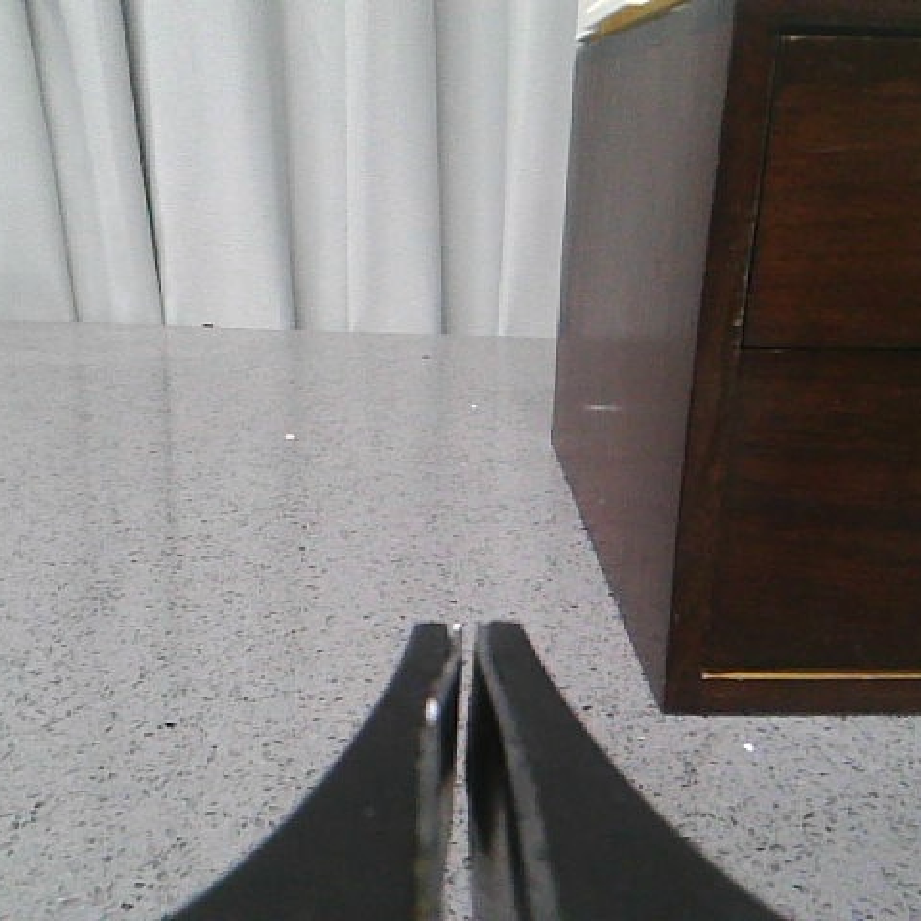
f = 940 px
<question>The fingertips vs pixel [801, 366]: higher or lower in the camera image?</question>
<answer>The fingertips are lower in the camera image.</answer>
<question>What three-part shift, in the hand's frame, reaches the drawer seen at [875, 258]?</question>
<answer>Go 4.4 inches to the right, 0.9 inches up and 6.1 inches forward.</answer>
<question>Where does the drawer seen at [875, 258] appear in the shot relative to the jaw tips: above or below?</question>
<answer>In the shot, the drawer seen at [875, 258] is above the jaw tips.</answer>
